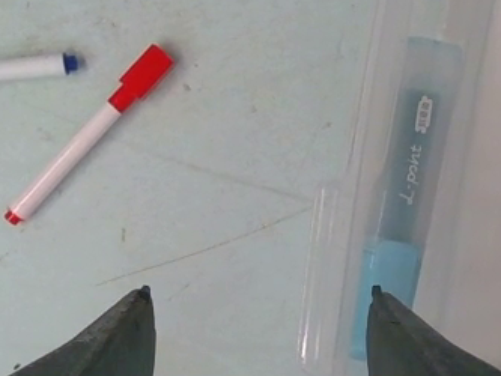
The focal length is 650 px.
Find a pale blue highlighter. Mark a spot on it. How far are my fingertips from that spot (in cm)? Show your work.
Where the fingertips would meet: at (260, 304), depth ≈ 14.9 cm
Pale blue highlighter: at (432, 65), depth ≈ 22.7 cm
Ahead = object depth − fingertip depth = 22.7 − 14.9 = 7.8 cm
Right of the fingertips ≈ 6.0 cm
Down from the fingertips ≈ -7.5 cm
Distance = √(ahead² + right² + down²) = √(7.8² + 6.0² + (-7.5)²) = 12.4 cm
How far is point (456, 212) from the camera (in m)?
0.251
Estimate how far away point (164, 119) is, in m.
0.307
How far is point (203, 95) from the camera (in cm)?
30.8
